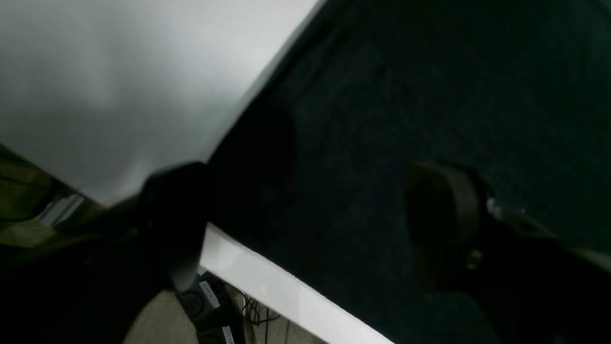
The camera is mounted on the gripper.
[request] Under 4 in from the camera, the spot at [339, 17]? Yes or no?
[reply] no
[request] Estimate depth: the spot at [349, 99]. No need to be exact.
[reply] 7 in
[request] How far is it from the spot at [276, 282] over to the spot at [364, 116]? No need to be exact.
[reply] 4 in
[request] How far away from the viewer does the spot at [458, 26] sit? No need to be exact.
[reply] 8 in
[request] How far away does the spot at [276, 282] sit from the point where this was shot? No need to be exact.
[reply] 7 in
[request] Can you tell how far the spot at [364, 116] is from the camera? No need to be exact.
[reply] 7 in
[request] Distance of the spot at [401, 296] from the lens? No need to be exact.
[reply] 7 in
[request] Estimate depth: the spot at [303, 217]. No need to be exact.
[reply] 7 in
